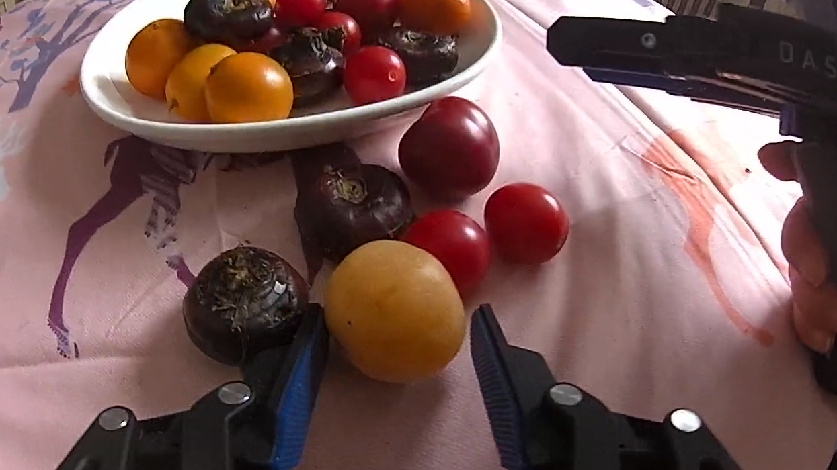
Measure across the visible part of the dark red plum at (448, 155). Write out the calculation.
Physical size ≈ 3.9 cm
Opposite edges: (419, 187), (486, 115)
Size in pixels = √((486 - 419)² + (187 - 115)²) = 98 px
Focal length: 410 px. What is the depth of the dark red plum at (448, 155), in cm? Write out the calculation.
Distance from the camera = focal length × physical size / size in pixels = 410 × 3.9 / 98 = 16.3 cm
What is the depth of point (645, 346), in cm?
12.9
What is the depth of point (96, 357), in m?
0.114
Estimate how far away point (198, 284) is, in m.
0.115
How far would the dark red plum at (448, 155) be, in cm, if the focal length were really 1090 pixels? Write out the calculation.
Distance from the camera = focal length × physical size / size in pixels = 1090 × 3.9 / 98 = 43.4 cm
